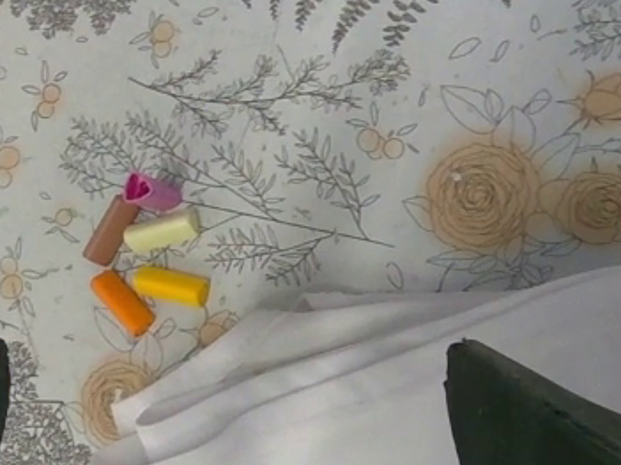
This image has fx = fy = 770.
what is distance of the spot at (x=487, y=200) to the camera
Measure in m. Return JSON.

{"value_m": 0.296}

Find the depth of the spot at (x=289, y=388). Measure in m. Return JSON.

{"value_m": 0.287}

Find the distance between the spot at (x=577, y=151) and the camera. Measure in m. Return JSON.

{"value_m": 0.290}

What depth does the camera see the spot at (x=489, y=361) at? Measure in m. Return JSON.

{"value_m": 0.129}

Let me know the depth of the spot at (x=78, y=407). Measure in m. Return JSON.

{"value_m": 0.329}

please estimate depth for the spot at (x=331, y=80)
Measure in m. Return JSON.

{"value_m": 0.315}

